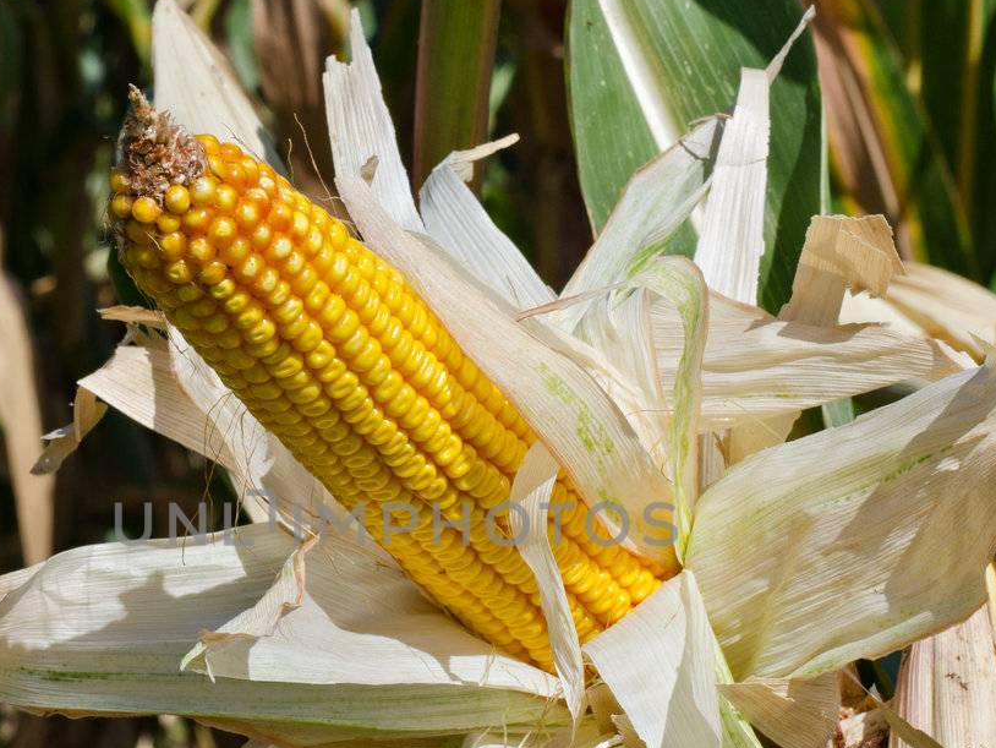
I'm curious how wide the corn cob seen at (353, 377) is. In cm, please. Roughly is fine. My estimate is 5 centimetres.
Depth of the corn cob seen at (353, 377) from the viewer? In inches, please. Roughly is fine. 21 inches, roughly.
